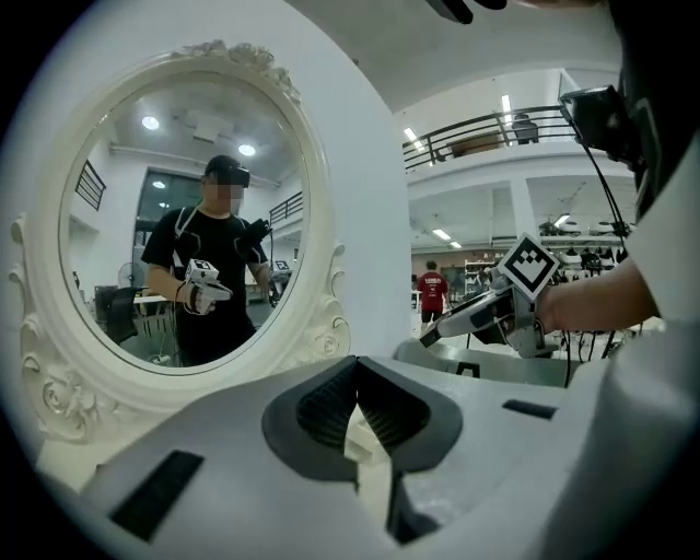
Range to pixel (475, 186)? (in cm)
~198.5 centimeters
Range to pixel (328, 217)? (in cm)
~35.5 centimeters
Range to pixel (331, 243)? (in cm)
~35.6 centimeters
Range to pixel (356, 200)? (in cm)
~45.9 centimeters
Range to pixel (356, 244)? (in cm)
~46.3 centimeters
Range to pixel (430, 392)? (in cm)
~6.0 centimeters
